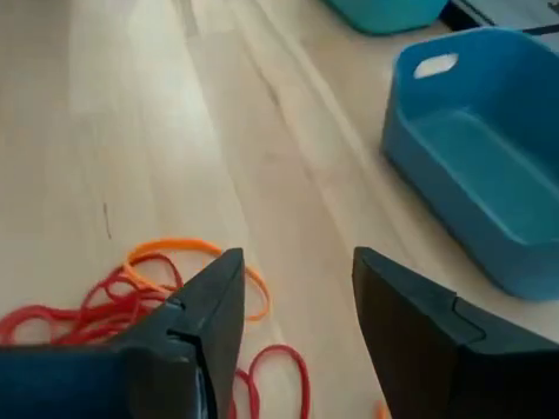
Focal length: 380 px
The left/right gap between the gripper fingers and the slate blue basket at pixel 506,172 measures 14.9 centimeters right.
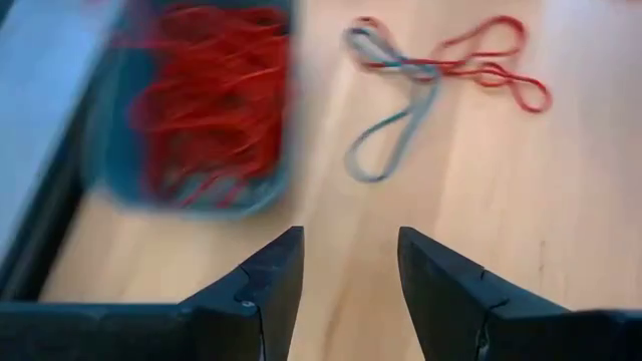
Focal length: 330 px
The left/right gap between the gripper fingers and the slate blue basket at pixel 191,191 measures 9.7 centimeters left.
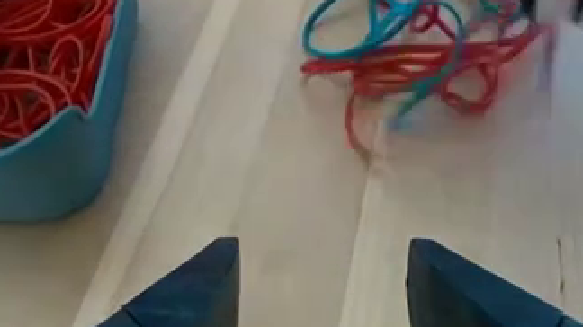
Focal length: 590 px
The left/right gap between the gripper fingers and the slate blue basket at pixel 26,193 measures 9.9 centimeters left.
